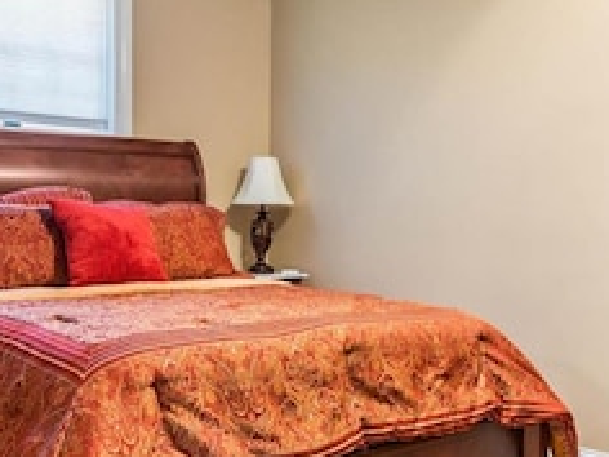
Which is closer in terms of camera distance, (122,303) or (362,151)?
(122,303)

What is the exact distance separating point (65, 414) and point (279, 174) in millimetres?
2935

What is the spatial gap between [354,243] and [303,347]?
7.07ft

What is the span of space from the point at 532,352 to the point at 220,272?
1.45m

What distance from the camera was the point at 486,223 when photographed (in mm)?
3672

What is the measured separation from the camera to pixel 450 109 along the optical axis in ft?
12.5

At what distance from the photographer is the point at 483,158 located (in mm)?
3668

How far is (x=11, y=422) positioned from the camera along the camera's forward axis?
6.82 feet

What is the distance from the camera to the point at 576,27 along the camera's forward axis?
329 centimetres

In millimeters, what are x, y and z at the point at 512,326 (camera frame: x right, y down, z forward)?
(930, 436, 3580)

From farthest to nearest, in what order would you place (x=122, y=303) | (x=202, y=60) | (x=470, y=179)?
(x=202, y=60), (x=470, y=179), (x=122, y=303)

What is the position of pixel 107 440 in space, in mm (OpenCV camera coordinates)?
(-426, 463, 1819)

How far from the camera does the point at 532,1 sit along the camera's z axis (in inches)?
136

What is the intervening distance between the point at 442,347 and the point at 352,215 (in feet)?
6.33

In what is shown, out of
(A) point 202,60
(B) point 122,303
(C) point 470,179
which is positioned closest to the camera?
(B) point 122,303

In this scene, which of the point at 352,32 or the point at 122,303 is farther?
the point at 352,32

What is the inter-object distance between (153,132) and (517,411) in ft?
8.66

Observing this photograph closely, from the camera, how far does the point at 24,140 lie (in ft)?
12.8

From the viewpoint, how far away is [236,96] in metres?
4.77

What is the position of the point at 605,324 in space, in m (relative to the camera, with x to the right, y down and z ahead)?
(1.22, 0.39, 3.23)

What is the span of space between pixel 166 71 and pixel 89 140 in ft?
2.17

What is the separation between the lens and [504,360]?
263 cm
